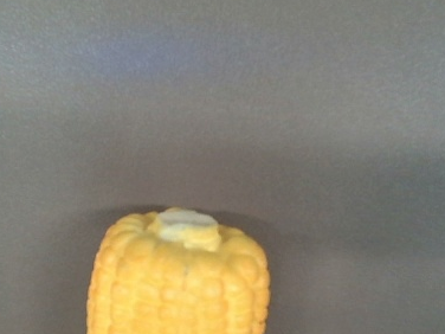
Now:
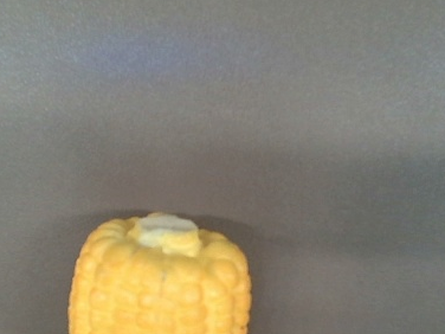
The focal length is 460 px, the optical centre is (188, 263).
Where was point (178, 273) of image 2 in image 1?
[200, 267]
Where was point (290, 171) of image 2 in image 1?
[307, 167]
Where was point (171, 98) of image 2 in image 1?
[189, 94]
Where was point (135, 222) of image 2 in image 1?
[154, 216]
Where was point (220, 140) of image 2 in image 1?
[238, 136]
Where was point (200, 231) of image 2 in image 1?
[219, 226]
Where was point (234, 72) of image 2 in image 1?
[254, 68]
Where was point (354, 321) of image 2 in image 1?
[368, 317]
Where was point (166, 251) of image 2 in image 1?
[187, 246]
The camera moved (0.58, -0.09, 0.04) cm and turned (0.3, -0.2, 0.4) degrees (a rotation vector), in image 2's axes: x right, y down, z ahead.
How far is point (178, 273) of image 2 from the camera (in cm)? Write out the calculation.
Match in image 1: (200, 267)
Lens distortion: small
Corrected for the turn = (200, 267) rotated by (-0.3, 0.2, -0.4) degrees = (202, 269)
Disparity in x = 202 - 178 = 24 px
Pixels from centre = 202 - 188 = 14 px
Depth = (focal length * move right - pixels from centre * move ahead) / disparity = (460 * 0.58 - 14 * 0.04) / 24 = (266.8 - 0.56) / 24 = 266.24 / 24 = 11.1 cm
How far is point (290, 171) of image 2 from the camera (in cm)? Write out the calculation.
Match in image 1: (307, 167)
Lens distortion: small
Corrected for the turn = (307, 167) rotated by (-0.3, 0.2, -0.4) degrees = (308, 169)
Disparity in x = 308 - 290 = 18 px
Pixels from centre = 308 - 188 = 120 px
Depth = (focal length * move right - pixels from centre * move ahead) / disparity = (460 * 0.58 - 120 * 0.04) / 18 = (266.8 - 4.8) / 18 = 262 / 18 = 14.6 cm
